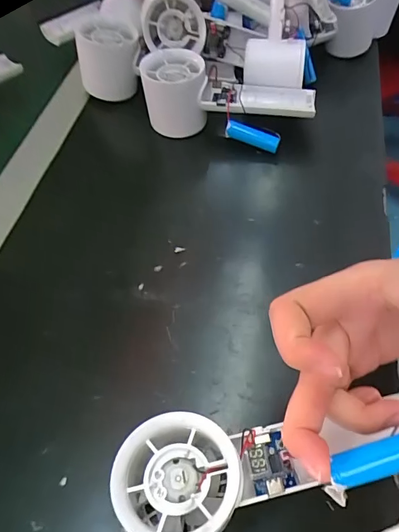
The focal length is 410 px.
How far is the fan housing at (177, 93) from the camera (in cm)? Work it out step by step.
Edge pixels: (172, 48), (172, 139)
Actual size ~ 8.3 cm
Size in pixels = 139 - 48 = 91 px
Distance = focal length * actual size / size in pixels = 410 * 8.3 / 91 = 37.4 cm
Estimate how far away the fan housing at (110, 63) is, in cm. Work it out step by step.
Edge pixels: (107, 16), (107, 102)
Actual size ~ 8.4 cm
Size in pixels = 102 - 16 = 86 px
Distance = focal length * actual size / size in pixels = 410 * 8.4 / 86 = 40.0 cm
